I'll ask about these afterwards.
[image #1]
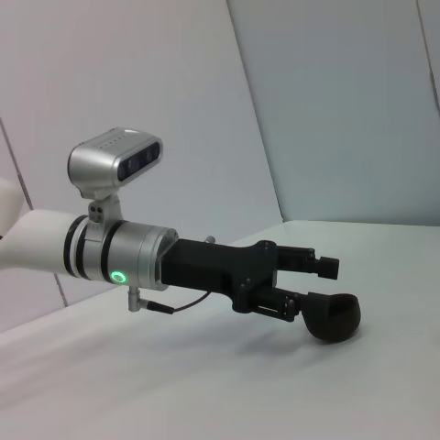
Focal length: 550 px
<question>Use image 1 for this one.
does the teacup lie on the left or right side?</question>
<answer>right</answer>
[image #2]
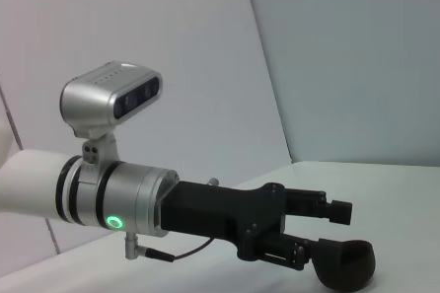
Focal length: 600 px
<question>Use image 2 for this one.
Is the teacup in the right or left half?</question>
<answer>right</answer>
